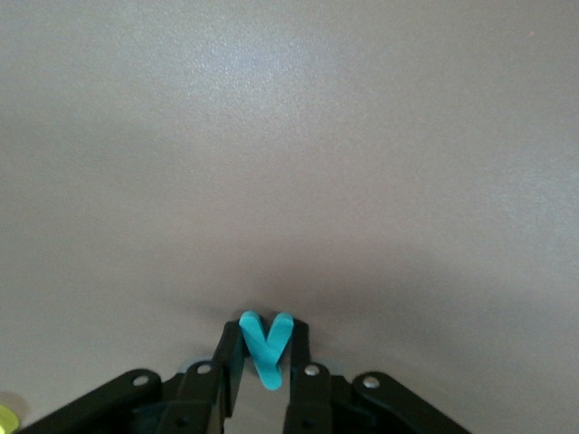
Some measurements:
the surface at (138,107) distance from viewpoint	5.9in
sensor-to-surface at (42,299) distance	6.4in
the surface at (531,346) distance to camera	6.0in
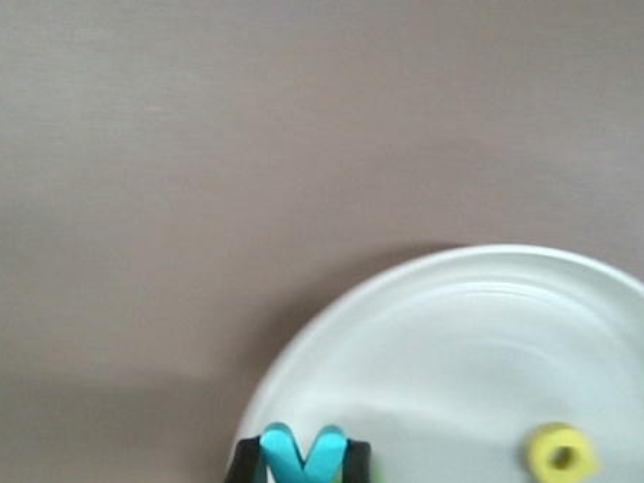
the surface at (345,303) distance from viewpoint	7.7in
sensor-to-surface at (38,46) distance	8.3in
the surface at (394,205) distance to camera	8.6in
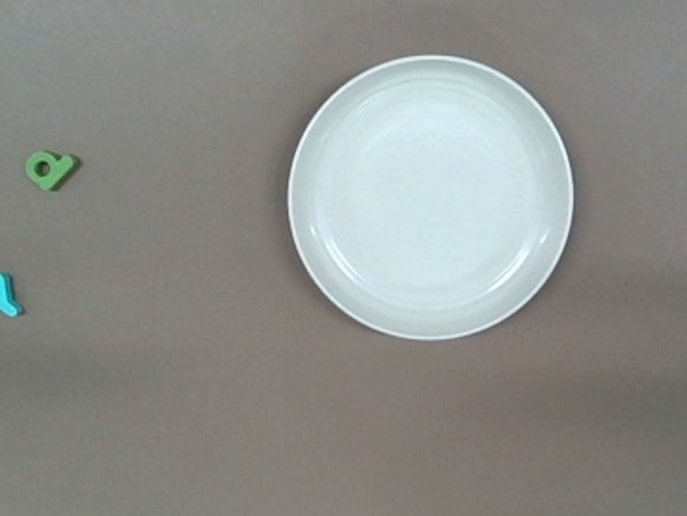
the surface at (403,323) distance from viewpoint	20.8in
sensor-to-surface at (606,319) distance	20.8in
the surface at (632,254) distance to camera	20.4in
